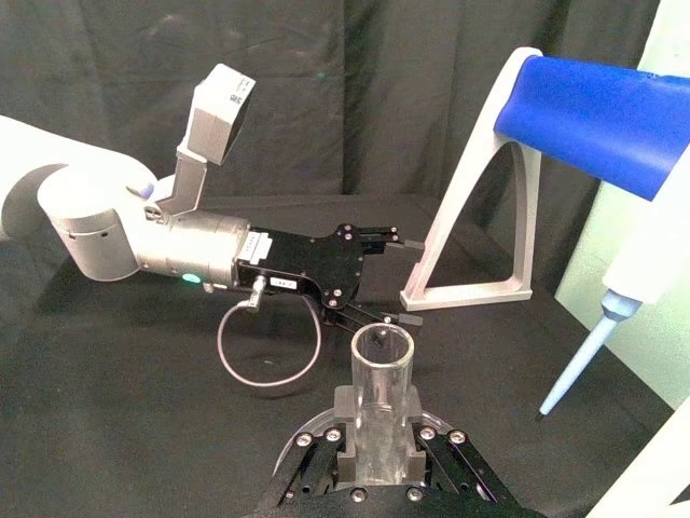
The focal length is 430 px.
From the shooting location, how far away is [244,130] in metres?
0.707

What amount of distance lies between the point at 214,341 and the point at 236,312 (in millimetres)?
47

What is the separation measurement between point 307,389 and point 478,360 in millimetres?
175

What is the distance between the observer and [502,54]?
0.697m

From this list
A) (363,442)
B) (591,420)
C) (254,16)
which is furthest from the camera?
(254,16)

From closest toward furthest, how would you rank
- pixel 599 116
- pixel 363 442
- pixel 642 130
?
pixel 363 442 → pixel 642 130 → pixel 599 116

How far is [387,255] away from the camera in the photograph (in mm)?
594

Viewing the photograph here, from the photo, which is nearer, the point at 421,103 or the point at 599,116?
the point at 599,116

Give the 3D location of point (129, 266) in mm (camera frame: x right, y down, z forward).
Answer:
(-177, 5, 349)

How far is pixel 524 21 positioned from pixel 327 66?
325 millimetres

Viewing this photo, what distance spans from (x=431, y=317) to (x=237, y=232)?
25.1 centimetres

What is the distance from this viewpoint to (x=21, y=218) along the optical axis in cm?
33.6

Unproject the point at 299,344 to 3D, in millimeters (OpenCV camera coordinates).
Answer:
(-45, 85, 423)

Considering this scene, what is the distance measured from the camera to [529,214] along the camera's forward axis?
1.512 ft

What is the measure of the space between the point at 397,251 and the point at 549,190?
22.59 inches

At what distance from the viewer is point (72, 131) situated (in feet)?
2.231

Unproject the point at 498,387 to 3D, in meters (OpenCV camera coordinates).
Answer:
(0.145, 0.120, 0.397)

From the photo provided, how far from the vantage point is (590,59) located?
2.299 feet

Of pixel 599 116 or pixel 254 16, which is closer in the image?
pixel 599 116

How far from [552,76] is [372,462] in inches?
13.19

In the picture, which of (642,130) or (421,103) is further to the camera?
(421,103)

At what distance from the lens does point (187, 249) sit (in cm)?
32.2

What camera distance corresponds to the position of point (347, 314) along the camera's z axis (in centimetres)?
31.7
